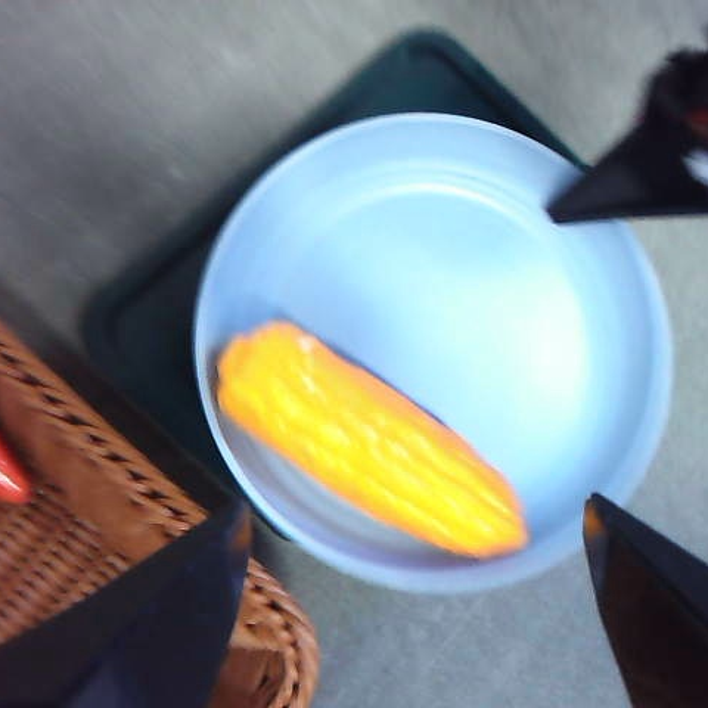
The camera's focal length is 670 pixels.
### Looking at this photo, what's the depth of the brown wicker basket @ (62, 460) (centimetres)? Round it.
28

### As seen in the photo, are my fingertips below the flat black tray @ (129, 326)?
yes

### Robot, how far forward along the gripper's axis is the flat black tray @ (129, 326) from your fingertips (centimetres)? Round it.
21

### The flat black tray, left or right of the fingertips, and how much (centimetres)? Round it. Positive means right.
-14

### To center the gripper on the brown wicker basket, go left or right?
left

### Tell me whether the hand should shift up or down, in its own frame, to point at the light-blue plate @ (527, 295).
down

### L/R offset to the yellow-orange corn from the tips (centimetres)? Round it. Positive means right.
-2

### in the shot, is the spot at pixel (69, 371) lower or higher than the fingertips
higher

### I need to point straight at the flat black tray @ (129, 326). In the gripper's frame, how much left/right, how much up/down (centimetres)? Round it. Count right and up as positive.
(-14, -3)

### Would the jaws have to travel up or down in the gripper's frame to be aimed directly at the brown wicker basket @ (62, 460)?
down

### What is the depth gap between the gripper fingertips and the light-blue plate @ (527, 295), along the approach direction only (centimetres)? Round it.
23

